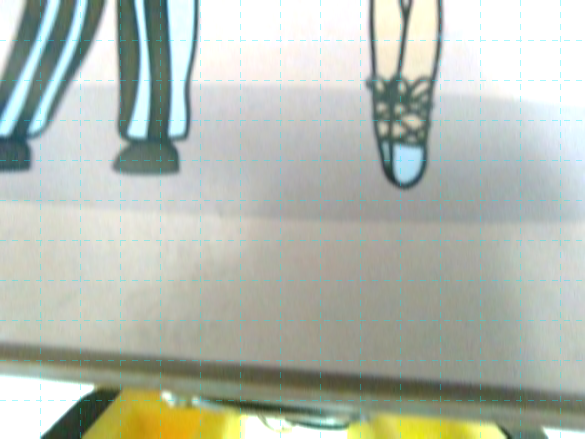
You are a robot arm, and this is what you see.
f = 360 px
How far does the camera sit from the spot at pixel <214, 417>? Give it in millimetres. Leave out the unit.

56

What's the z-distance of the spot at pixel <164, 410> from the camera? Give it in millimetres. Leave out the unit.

60

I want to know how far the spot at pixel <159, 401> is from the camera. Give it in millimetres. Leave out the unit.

60

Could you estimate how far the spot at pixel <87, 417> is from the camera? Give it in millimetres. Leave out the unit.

55

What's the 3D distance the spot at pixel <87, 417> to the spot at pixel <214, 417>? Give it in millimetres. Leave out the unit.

20

